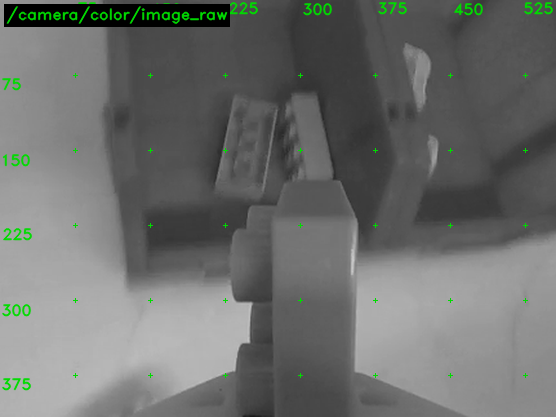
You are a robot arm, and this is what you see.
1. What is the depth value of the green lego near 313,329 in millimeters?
~64 mm.
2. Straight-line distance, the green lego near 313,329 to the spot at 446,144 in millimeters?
~379 mm.
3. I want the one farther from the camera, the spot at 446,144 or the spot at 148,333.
The spot at 446,144.
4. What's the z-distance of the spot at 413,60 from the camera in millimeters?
~377 mm.
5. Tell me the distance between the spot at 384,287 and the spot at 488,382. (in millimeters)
~101 mm.
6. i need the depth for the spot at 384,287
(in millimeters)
~361 mm.
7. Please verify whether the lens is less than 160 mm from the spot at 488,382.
Nope.
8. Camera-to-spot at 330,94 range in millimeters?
~342 mm.
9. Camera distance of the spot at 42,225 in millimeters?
~320 mm.
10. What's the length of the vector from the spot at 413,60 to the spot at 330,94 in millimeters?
~82 mm.
